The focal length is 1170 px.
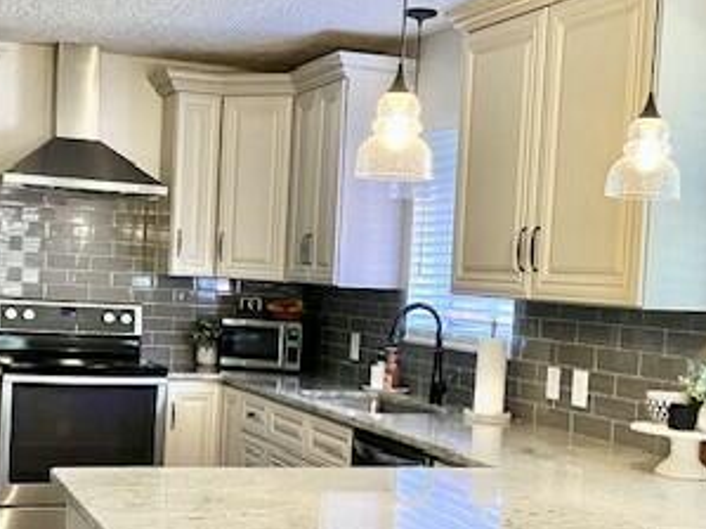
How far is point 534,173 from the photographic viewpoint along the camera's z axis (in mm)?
3535

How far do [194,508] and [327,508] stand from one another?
273 mm

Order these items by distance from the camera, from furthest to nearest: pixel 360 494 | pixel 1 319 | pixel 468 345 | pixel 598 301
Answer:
1. pixel 1 319
2. pixel 468 345
3. pixel 598 301
4. pixel 360 494

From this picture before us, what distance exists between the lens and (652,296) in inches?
122

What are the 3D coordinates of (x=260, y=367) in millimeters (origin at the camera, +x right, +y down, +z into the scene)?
(-456, 508, 5753)

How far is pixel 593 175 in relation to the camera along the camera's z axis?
3295 millimetres

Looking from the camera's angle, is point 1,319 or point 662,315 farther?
point 1,319

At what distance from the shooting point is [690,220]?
3116 mm

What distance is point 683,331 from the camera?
3.35 m

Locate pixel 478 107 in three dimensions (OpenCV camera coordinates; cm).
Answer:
(40, -50, 386)

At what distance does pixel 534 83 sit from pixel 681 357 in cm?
91

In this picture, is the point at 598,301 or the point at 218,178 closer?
the point at 598,301

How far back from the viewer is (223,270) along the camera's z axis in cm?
557

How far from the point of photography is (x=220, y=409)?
536cm

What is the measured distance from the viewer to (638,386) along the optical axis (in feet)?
11.5

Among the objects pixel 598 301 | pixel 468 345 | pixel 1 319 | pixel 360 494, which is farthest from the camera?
pixel 1 319

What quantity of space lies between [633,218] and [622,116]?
277 millimetres

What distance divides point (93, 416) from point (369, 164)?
2682 millimetres

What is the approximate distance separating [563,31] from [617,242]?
2.20 ft

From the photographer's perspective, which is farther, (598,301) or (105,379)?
(105,379)

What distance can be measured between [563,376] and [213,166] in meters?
2.33

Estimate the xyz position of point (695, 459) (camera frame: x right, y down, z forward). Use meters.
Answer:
(0.86, 0.50, 3.01)

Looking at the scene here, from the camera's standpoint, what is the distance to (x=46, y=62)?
548 centimetres
